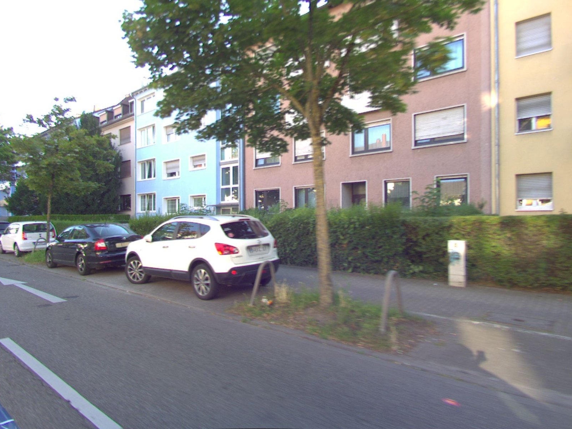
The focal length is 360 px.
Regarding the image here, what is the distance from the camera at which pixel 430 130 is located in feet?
51.7

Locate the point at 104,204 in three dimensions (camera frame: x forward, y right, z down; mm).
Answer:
(28997, -15275, -831)

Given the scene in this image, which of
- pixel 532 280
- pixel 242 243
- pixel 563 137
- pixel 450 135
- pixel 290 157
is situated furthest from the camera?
pixel 290 157

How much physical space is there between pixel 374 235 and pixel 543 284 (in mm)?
3394

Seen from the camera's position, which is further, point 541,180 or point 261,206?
point 261,206

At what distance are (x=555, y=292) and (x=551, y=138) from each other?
27.2ft

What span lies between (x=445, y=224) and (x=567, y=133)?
794 centimetres

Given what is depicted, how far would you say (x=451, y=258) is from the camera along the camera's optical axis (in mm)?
9102

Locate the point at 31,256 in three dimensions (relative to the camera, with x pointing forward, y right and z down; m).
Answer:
(13.67, -10.24, 1.63)

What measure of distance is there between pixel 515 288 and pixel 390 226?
2722 millimetres

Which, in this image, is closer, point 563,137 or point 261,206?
point 563,137

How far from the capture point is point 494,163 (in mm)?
14097

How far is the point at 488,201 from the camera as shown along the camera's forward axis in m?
14.3

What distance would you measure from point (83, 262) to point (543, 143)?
1558 centimetres

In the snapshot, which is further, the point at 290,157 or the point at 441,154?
the point at 290,157

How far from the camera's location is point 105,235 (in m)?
9.53

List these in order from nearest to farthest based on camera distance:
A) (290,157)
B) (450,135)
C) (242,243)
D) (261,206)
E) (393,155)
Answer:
1. (242,243)
2. (450,135)
3. (393,155)
4. (290,157)
5. (261,206)

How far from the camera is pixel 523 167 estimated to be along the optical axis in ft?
44.6

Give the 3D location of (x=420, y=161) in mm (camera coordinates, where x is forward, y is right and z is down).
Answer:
(15852, 5766, -2212)

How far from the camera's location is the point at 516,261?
734 centimetres

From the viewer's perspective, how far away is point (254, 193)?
2178 centimetres

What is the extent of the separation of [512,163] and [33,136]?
1809cm

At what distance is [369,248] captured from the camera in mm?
9075
